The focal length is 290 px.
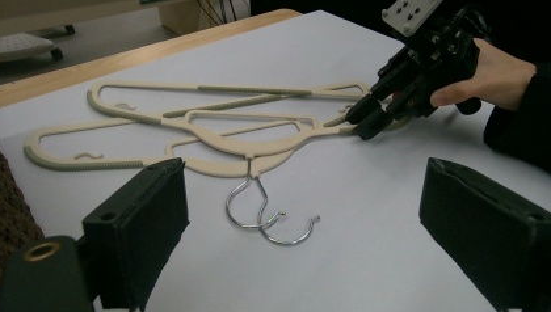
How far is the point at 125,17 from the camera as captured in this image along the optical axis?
2.008m

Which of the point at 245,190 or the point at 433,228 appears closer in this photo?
the point at 433,228

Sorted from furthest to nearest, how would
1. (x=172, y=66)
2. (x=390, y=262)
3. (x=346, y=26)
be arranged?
1. (x=346, y=26)
2. (x=172, y=66)
3. (x=390, y=262)

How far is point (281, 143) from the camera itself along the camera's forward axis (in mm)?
313

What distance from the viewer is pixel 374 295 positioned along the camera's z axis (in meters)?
0.208

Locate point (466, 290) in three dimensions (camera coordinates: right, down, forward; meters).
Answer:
(0.146, 0.103, 0.216)

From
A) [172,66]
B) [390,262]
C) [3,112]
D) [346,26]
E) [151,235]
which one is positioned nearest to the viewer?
[151,235]

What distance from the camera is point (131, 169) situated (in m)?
0.275

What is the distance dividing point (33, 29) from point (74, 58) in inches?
19.15

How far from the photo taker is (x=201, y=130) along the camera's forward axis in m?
0.320

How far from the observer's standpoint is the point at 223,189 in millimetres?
267

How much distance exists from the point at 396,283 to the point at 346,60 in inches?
14.22

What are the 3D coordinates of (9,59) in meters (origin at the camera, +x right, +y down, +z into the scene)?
(-1.296, -0.471, 1.377)

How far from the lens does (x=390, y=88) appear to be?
32.5 cm

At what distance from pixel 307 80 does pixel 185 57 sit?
0.631 feet

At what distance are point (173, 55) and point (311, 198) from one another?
0.325 metres

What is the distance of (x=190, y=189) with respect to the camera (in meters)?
0.264

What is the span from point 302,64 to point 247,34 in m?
0.138

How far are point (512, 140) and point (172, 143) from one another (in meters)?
0.370

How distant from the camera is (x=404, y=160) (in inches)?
12.27

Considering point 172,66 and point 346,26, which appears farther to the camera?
point 346,26

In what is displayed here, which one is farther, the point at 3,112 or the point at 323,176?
the point at 3,112

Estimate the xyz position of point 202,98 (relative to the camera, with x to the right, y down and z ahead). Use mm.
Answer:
(-94, -74, 367)
